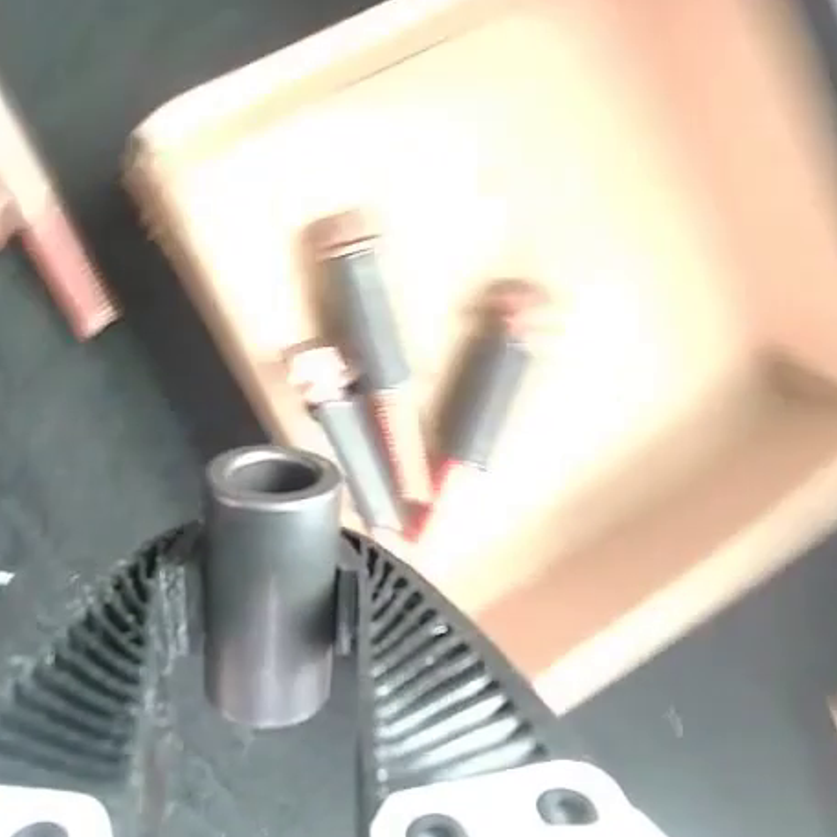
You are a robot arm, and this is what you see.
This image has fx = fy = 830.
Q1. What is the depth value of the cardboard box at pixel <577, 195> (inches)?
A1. 9.7

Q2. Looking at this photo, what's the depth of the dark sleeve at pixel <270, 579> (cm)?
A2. 11.4

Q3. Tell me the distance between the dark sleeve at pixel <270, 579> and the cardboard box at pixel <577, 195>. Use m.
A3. 0.180

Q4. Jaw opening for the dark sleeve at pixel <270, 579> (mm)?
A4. 19

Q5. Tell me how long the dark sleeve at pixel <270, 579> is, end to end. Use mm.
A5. 42

